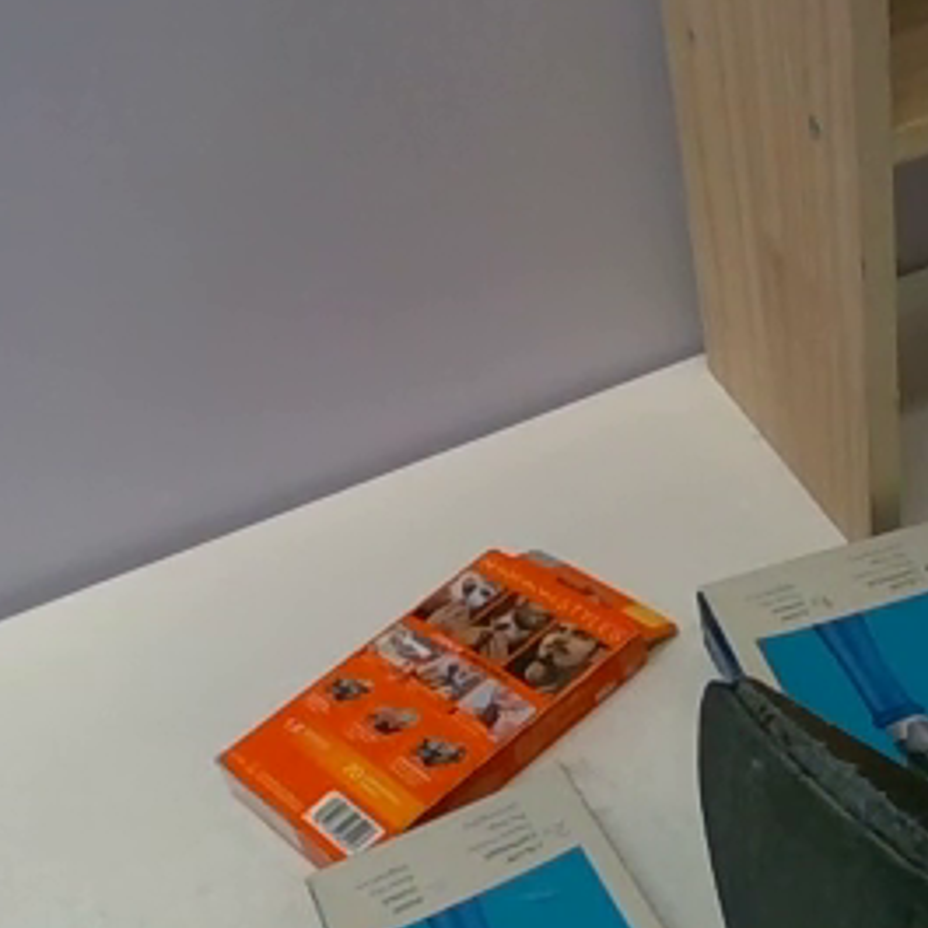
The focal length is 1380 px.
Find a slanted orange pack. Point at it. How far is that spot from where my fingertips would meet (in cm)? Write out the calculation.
Where the fingertips would meet: pixel (321, 699), depth ≈ 14.9 cm
Slanted orange pack: pixel (464, 691), depth ≈ 60.8 cm
Ahead = object depth - fingertip depth = 60.8 - 14.9 = 45.9 cm
Right of the fingertips ≈ 4.8 cm
Down from the fingertips ≈ 4.9 cm
Total distance = √(ahead² + right² + down²) = √(45.9² + 4.8² + 4.9²) = 46.4 cm
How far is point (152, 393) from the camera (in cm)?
72.9
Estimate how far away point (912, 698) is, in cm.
53.3
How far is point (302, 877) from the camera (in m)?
0.58
